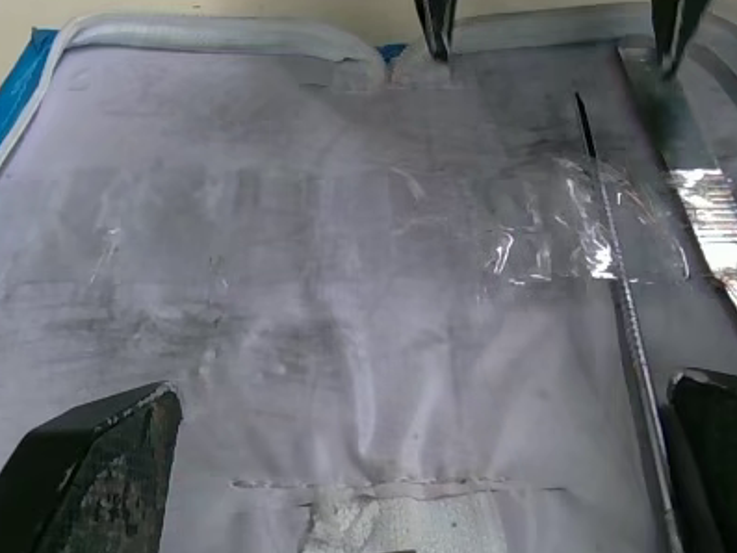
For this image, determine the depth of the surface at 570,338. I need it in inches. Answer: 4.3 in or so.
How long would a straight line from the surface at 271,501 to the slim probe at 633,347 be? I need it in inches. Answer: Straight line: 2.3 in.
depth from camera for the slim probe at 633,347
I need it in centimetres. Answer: About 10.9 cm.
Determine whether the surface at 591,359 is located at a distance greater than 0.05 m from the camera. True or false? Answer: True
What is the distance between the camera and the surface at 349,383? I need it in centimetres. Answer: Approximately 10.8 cm.
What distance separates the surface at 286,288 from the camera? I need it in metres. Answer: Its depth is about 0.123 m.
